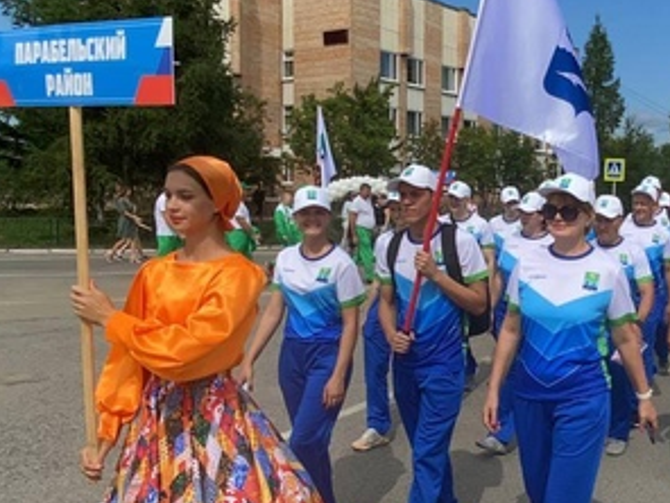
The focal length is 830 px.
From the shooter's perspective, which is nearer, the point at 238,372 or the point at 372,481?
the point at 238,372

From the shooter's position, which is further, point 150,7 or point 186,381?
point 150,7

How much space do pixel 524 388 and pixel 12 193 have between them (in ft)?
102

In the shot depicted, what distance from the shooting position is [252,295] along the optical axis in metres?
2.78

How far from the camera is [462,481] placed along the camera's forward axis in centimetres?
519

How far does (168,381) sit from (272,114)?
48.0 m

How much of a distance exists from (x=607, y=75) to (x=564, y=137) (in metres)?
58.3

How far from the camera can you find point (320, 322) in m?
4.08

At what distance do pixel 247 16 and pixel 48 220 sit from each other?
21.5 meters

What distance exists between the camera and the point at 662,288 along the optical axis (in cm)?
776

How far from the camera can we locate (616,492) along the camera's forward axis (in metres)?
4.90

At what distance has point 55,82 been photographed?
3.66 metres

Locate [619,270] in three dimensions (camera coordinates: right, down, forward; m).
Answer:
(1.17, 0.08, 3.31)

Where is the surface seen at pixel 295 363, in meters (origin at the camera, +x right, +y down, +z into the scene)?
(-0.19, 0.55, 4.15)

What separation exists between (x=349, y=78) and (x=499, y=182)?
12526 millimetres

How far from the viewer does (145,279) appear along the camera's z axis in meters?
2.88

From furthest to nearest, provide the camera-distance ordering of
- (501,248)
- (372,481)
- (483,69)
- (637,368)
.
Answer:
(501,248) → (372,481) → (483,69) → (637,368)

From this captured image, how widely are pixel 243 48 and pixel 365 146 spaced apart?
15.6 m

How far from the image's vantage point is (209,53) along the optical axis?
3094 centimetres

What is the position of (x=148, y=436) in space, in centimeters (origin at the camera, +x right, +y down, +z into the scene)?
(-58, 58, 273)

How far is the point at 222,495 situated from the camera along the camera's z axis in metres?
2.61

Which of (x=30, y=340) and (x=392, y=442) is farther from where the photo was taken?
(x=30, y=340)

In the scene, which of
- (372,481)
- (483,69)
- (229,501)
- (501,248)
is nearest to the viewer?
(229,501)
